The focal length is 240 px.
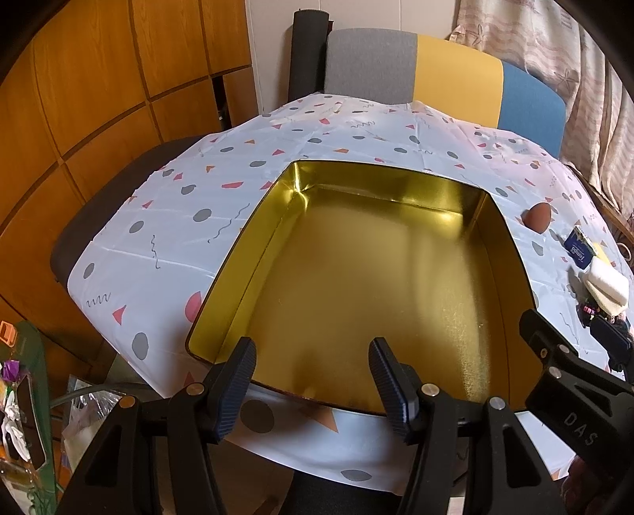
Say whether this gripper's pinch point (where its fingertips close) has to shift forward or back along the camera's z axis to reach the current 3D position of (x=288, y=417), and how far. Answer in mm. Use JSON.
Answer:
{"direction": "forward", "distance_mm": 37}

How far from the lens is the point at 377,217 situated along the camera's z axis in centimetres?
29.3

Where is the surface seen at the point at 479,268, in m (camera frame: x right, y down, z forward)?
(0.197, -0.010, 0.237)

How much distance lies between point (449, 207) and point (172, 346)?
0.38m

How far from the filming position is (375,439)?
152mm

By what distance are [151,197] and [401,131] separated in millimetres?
578

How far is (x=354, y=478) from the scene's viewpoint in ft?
0.45

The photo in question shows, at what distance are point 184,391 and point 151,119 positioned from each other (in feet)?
3.14

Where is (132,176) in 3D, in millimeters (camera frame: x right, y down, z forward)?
(-471, -267, 474)

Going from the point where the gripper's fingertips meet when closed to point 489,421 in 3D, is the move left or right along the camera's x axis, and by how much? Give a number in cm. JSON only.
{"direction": "right", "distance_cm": 5.8}

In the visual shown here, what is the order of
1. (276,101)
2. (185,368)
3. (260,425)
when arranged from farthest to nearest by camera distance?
(276,101) → (185,368) → (260,425)

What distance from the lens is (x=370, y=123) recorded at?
50.6cm

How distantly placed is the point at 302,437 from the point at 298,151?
0.45 metres

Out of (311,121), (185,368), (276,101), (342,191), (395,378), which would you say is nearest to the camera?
(395,378)

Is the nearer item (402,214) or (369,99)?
(402,214)

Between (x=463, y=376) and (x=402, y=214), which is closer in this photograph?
(x=463, y=376)

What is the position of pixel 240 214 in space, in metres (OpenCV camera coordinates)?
(-0.096, -0.085, 0.315)

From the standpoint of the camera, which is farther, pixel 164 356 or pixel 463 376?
pixel 164 356

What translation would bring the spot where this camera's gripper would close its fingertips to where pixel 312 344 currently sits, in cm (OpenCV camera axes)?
(0.1, 2.2, 7.0)

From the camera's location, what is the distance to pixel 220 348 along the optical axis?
0.643 ft

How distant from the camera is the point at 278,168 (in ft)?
1.26

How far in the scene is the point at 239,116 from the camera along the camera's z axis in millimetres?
1061

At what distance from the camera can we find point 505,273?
0.659ft

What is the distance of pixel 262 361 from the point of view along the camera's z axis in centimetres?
19.3

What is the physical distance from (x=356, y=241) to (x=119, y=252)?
35.1 centimetres

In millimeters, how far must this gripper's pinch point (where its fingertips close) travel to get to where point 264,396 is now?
86

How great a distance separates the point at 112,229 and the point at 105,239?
0.92 inches
